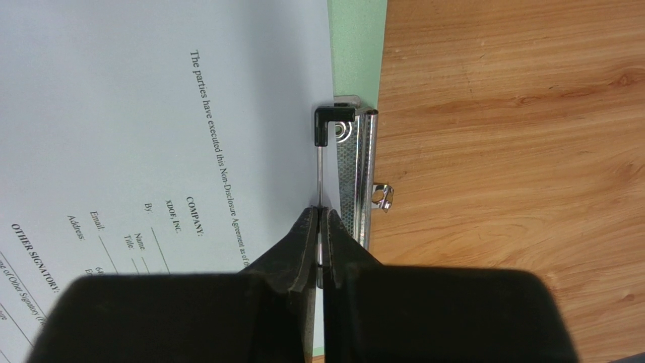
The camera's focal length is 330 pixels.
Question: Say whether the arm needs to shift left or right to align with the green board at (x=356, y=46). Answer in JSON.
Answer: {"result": "right"}

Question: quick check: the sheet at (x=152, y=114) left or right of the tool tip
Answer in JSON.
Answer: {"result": "left"}

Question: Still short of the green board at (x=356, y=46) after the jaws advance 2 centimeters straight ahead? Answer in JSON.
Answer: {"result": true}

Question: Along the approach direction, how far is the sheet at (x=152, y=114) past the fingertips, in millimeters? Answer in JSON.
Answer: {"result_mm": 16}

